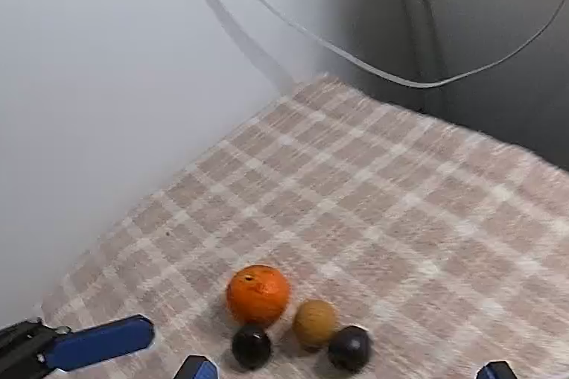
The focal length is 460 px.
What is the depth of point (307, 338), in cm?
25.0
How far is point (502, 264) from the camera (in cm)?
26.3
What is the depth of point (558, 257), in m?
0.255
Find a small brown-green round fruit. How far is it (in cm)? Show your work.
Location: (316, 320)
Endpoints: (303, 347), (326, 301)
Size in pixels = √((326 − 303)² + (347 − 301)²) = 51 px
Physical size ≈ 2.9 cm
Depth = focal length × physical size / size in pixels = 460 × 2.9 / 51 = 26.2 cm
